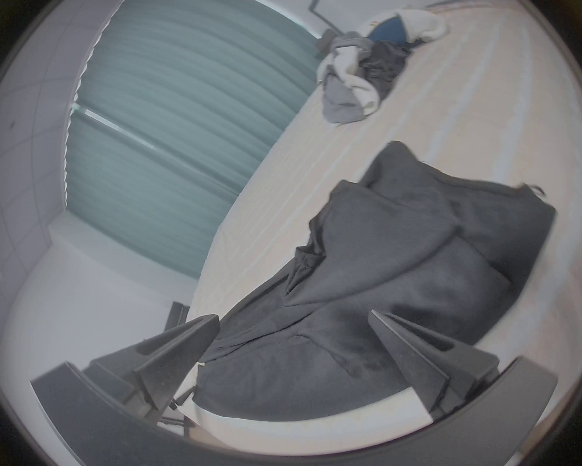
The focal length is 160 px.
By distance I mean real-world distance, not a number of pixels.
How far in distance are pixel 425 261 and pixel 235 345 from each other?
0.301 metres

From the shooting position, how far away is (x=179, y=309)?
6.138 ft

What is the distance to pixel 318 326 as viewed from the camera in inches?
5.47

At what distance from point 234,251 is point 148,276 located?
7.472ft

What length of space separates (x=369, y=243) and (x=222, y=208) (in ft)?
5.956

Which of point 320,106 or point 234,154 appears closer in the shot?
point 320,106

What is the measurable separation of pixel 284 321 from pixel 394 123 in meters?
0.314

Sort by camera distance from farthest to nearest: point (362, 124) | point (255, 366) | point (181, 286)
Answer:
1. point (181, 286)
2. point (362, 124)
3. point (255, 366)

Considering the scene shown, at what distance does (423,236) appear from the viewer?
101 mm

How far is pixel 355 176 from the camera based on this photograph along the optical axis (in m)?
0.215

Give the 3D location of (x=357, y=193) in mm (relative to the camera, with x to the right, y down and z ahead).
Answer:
(76, -45, 175)

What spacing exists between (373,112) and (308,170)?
185 mm

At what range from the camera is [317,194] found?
279 mm

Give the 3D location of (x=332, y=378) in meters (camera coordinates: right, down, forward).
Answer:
(0.034, 0.118, 0.103)

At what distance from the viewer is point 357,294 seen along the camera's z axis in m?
0.126

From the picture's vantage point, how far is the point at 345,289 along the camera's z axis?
13.6 cm

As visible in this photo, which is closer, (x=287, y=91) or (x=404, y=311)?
(x=404, y=311)

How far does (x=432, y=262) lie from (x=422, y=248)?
1.3 centimetres

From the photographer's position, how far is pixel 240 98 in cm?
113.2

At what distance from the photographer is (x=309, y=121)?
596 millimetres

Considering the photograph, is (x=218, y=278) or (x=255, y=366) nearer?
(x=255, y=366)

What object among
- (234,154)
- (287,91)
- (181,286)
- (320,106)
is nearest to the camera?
(320,106)

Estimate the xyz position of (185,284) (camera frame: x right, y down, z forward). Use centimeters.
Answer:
(-159.7, 77.1, 215.9)
